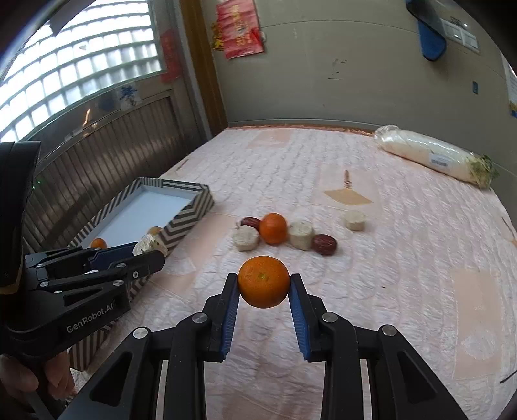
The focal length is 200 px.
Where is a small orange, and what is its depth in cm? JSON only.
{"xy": [262, 280], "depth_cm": 10.8}
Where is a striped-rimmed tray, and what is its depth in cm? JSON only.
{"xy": [193, 213], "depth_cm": 26.7}
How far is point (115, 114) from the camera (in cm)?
37.1
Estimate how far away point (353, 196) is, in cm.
27.1
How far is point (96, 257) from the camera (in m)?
0.12
